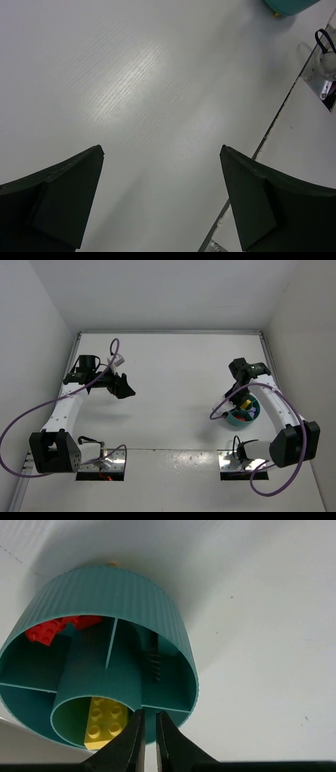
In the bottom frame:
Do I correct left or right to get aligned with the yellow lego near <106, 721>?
Left.

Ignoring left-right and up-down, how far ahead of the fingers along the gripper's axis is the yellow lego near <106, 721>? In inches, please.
1 inch.

